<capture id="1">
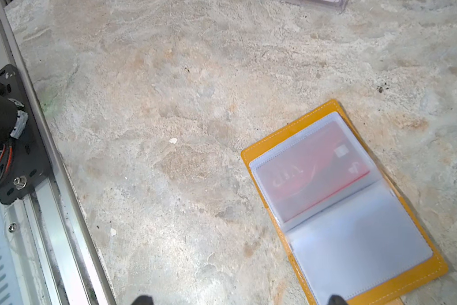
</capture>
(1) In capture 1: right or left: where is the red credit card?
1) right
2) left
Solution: 1) right
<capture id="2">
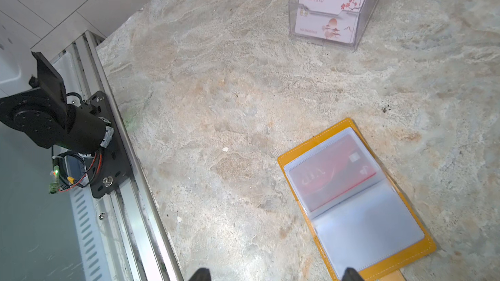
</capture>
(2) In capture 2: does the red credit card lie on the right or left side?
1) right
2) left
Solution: 1) right
